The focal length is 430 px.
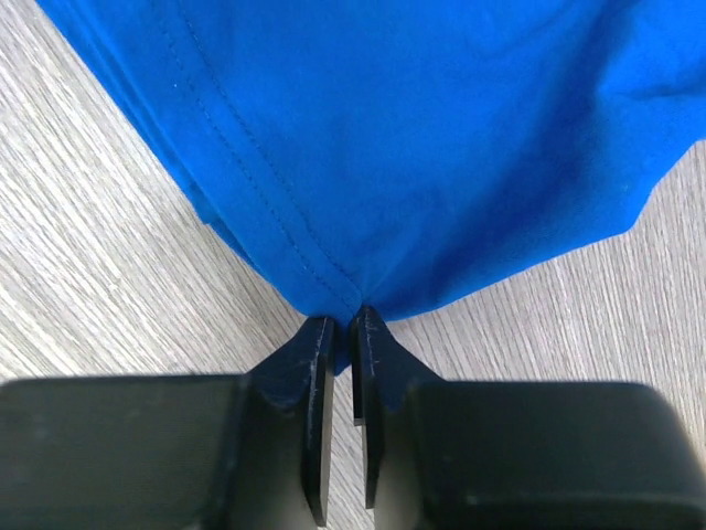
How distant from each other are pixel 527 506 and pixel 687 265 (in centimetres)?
19.5

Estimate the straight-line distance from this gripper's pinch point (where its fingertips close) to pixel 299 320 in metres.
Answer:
0.02

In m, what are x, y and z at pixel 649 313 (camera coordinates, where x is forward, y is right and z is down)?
(0.182, 0.125, 0.021)

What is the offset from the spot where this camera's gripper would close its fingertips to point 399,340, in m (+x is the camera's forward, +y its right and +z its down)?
(0.014, 0.020, 0.011)

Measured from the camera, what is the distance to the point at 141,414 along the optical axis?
0.03 meters

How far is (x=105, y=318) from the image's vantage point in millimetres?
139

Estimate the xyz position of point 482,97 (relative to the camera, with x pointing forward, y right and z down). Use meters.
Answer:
(0.133, 0.040, -0.052)

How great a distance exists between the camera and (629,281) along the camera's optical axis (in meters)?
0.17

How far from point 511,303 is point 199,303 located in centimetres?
11.5

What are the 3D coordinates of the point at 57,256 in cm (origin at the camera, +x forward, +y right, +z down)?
(12.9, -9.0, -0.2)

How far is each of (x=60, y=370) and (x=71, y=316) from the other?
2.1cm

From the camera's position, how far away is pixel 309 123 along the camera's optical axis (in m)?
0.13

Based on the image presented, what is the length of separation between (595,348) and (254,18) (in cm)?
17.8

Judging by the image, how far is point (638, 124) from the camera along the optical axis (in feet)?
0.41

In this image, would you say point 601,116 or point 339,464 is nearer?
point 601,116

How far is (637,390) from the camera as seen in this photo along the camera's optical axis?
1.36 inches

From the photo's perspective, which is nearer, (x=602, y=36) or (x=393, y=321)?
(x=602, y=36)

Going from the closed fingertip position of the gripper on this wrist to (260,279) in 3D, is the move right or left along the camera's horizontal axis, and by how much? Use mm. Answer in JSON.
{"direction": "left", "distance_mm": 28}

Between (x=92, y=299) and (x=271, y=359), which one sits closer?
(x=271, y=359)

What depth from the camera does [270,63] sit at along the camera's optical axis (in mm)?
119

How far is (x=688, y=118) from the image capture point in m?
0.13

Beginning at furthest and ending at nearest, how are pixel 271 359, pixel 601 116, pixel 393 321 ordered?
pixel 393 321 → pixel 601 116 → pixel 271 359

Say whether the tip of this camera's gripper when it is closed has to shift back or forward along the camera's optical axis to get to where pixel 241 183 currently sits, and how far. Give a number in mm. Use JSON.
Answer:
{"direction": "back", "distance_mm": 23}

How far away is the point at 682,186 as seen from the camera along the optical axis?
163 mm

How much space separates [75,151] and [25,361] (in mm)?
71

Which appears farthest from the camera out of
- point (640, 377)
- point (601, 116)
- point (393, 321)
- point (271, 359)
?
point (640, 377)

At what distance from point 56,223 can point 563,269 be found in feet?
0.57
